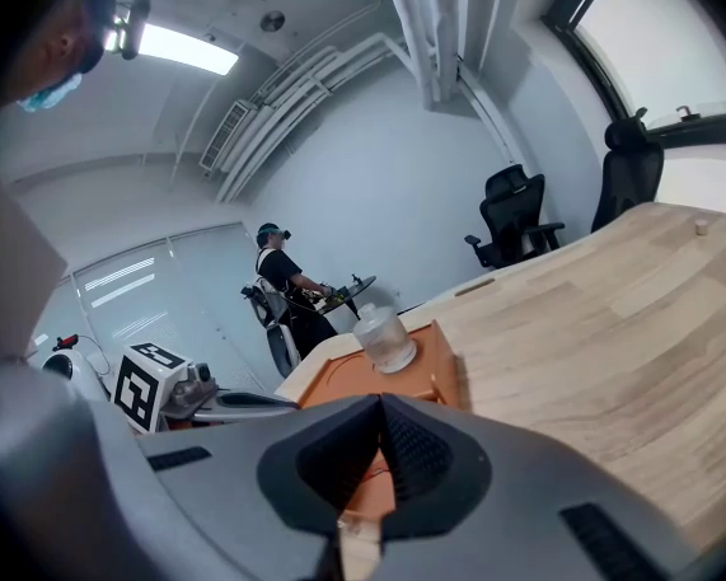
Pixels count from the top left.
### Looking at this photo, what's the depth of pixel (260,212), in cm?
259.5 cm

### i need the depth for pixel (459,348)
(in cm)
30.5 cm

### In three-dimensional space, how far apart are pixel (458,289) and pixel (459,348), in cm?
28.4 cm

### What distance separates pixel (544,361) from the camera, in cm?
17.4 cm

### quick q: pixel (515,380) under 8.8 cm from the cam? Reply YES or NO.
NO

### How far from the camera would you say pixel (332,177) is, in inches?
82.6 in

